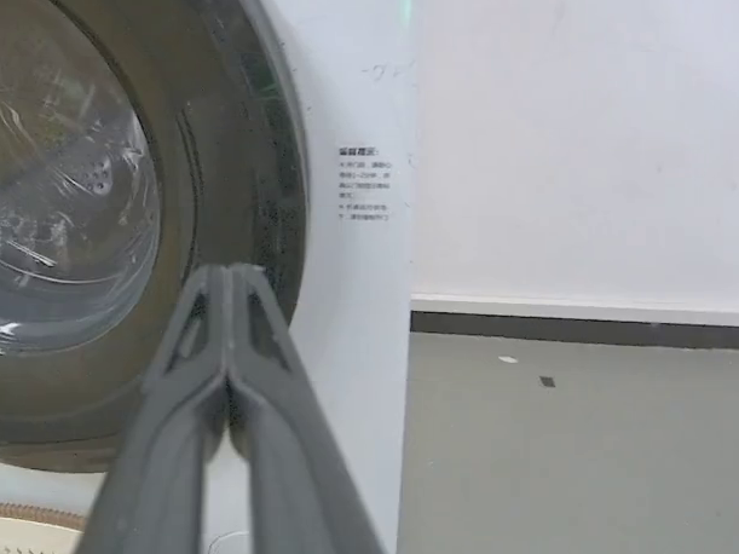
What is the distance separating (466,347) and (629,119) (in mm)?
398

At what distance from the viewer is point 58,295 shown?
0.449 m

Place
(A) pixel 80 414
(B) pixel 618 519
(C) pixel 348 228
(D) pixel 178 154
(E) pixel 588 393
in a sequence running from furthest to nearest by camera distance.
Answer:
1. (E) pixel 588 393
2. (B) pixel 618 519
3. (A) pixel 80 414
4. (C) pixel 348 228
5. (D) pixel 178 154

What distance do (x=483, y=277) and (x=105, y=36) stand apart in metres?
0.756

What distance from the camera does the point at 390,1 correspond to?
12.09 inches

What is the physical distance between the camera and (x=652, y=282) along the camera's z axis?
96.6 centimetres

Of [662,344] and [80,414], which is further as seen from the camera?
[662,344]

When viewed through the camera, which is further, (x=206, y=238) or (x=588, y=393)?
(x=588, y=393)

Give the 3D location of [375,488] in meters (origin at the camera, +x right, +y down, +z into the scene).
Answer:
(0.003, 0.165, 0.486)

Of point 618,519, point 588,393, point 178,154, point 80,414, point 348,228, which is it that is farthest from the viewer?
point 588,393

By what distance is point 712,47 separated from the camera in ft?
2.661

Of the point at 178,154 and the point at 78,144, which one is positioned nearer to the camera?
the point at 178,154

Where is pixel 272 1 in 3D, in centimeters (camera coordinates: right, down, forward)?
(-5.0, -14.7, 30.8)

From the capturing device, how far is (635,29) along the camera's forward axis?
2.618ft

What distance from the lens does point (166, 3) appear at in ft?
0.905

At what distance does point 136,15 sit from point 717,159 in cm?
81.4

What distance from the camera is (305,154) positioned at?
0.331 meters

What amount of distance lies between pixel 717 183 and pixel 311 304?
2.311ft

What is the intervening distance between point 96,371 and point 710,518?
2.280ft

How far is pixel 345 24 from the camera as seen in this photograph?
0.313m

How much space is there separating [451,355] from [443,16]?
50.4cm

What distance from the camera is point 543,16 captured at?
788 mm

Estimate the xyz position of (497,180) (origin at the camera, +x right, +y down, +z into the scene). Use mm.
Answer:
(173, -135, 894)
